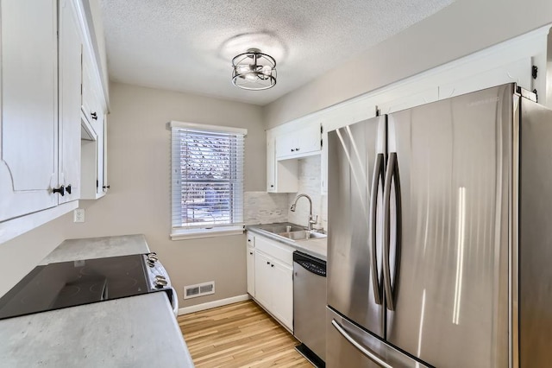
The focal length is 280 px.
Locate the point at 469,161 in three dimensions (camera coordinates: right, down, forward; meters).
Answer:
(0.75, -0.09, 1.08)

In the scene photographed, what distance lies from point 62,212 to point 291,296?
2.12 meters

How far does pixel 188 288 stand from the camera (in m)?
3.21

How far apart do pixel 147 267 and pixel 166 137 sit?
173 centimetres

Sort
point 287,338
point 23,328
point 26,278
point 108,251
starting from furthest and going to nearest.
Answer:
point 287,338
point 108,251
point 26,278
point 23,328

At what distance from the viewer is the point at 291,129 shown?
10.7 ft

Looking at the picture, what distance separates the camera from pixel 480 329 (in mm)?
1033

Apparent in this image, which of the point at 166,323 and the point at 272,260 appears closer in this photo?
the point at 166,323

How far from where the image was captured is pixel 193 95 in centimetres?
329

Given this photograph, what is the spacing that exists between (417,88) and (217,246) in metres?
2.66

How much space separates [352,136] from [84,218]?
2.65 m

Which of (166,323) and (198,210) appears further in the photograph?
(198,210)

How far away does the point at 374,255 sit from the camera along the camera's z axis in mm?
1414

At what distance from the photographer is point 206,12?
1727 millimetres

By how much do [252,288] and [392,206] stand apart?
255 cm

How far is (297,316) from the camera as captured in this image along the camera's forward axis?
2541 mm

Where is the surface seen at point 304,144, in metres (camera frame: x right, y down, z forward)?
(0.31, -0.42, 3.00)

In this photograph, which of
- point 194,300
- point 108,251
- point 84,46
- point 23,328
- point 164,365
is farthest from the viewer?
point 194,300

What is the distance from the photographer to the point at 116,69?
2.59 m

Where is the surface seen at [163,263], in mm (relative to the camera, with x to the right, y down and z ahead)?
(-1250, 886, 3100)

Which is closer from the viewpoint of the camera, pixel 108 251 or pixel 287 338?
pixel 108 251

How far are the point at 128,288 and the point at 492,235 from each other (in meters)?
1.68

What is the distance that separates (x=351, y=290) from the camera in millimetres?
1605
